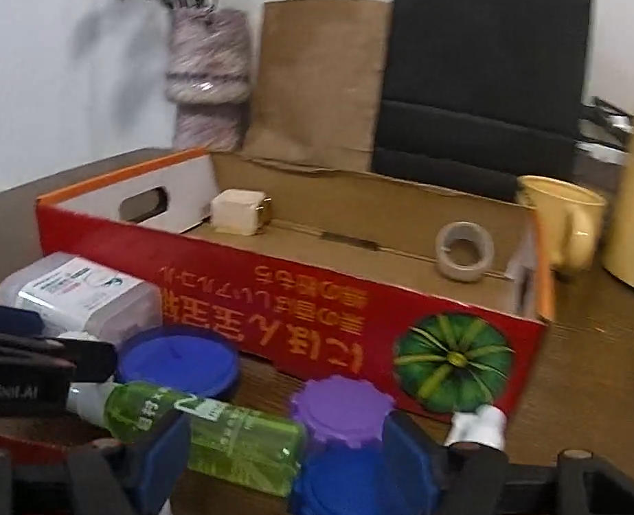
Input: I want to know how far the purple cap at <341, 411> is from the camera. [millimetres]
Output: 233
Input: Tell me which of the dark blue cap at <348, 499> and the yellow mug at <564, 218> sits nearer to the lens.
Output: dark blue cap
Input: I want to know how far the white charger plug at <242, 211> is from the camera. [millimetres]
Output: 475
